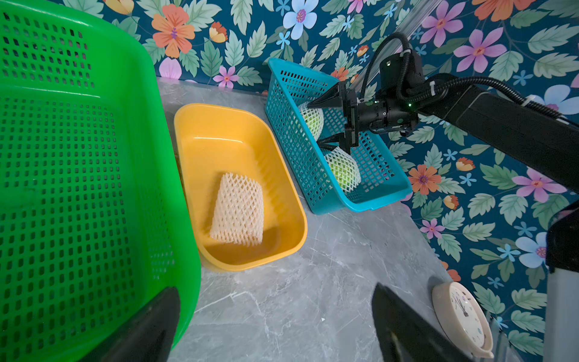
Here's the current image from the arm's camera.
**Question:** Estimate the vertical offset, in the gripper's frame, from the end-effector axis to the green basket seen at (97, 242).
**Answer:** Down by 6.6 cm.

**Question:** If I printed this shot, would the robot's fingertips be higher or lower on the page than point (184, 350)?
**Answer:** Higher.

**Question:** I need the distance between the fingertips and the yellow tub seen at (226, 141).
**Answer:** About 33.3 cm.

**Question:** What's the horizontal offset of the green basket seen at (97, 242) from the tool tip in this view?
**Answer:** Left by 19.9 cm.

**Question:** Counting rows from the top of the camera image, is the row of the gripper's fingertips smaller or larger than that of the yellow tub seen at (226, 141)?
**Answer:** Larger.

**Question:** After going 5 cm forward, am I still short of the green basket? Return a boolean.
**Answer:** True

